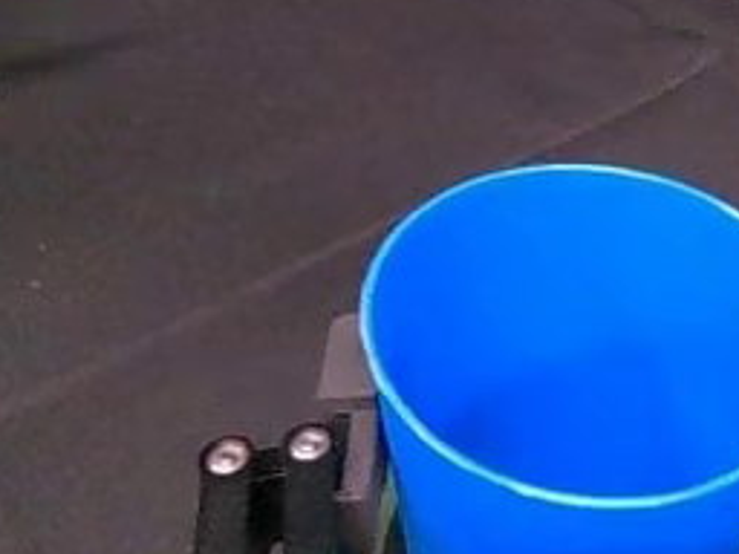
Estimate the distance from the camera to the surface at x=252, y=416. Report lengths in inches.
12.3 inches.
19 inches: is the surface at x=67, y=321 farther than that from the camera? (yes/no)
No.
Tell me whether the surface at x=154, y=79 is closer to the camera than the surface at x=382, y=232. (yes/no)
No.
does the surface at x=125, y=362 sit closer to the lens than the surface at x=18, y=88 does
(yes/no)
Yes.
From this vantage point, how far off is the surface at x=492, y=151, in inches?
15.4 inches.
Length of the straight line joining the surface at x=492, y=151 and the surface at x=252, y=416, in inches?
5.3 inches.
